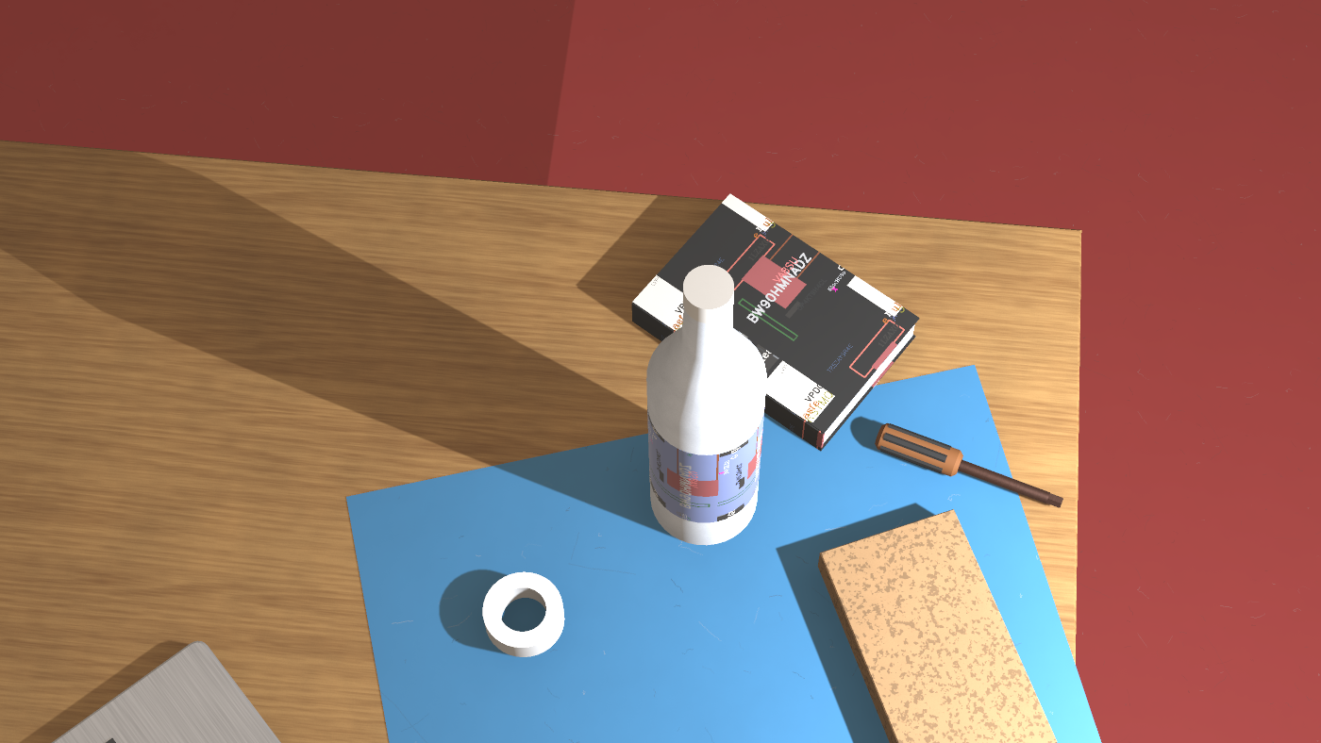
The spot at 971,43 is less than 1 m from camera, true? Return a boolean.
false
Estimate the camera's range to the bottle at pixel 705,417. Round it. Answer in a sentence.
Its depth is about 1.3 m.
Depth-wise, which is further back, the spot at 1184,249 or the book at pixel 788,317? Tell me briefly.
The spot at 1184,249, I'd say.
What depth does the camera see the screwdriver at pixel 949,461 at? Round it. Tell me briefly.
Depth: 1.5 m.
Find the distance between the screwdriver at pixel 949,461 and the spot at 971,43. Round it. Answer in a sentence.
They're about 1.3 m apart.
Is the gap between the camera and the spot at 757,110 smaller than 3.9 m? Return a boolean.
true
Report the depth value at the spot at 899,454. Round it. Answer in a sentence.
The depth is 1.5 m.
I'd like the distance from the camera to the spot at 707,480. Round it. Answer in a sentence.
It's 1.4 m away.
